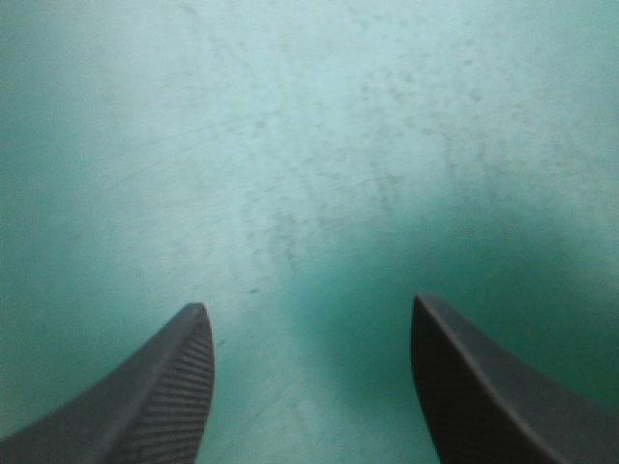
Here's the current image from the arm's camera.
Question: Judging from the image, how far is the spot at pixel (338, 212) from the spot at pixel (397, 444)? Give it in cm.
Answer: Roughly 13.1cm

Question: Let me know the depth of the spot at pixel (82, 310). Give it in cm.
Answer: Roughly 23.6cm

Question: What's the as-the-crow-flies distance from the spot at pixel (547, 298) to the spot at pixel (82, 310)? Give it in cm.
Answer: Roughly 27.2cm

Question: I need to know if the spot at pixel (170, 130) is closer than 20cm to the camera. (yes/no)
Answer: No

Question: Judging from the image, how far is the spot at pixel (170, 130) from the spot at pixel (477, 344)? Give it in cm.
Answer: Roughly 22.3cm

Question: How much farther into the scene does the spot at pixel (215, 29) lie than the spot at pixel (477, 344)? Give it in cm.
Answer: Roughly 20.6cm

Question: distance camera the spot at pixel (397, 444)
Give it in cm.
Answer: Roughly 25.9cm

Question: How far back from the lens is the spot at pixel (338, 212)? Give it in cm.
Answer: Roughly 28.5cm

